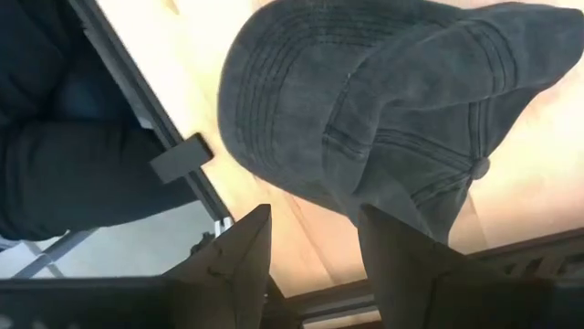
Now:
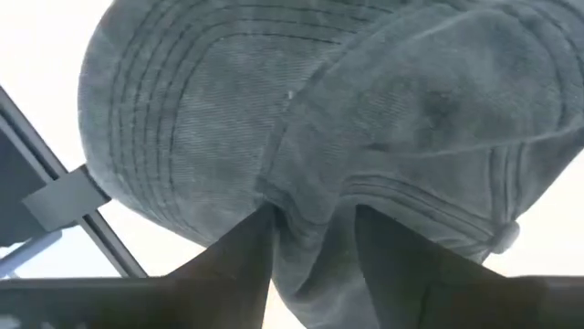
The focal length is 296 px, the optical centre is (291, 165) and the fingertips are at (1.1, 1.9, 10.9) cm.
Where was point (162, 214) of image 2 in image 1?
[260, 156]
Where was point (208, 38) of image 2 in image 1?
[300, 45]
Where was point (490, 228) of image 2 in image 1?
[469, 161]
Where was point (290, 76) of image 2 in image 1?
[347, 65]
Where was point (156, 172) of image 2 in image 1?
[263, 126]
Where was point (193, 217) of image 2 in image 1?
[282, 155]
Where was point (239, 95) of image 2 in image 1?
[318, 77]
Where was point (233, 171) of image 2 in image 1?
[312, 122]
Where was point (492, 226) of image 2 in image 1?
[470, 160]
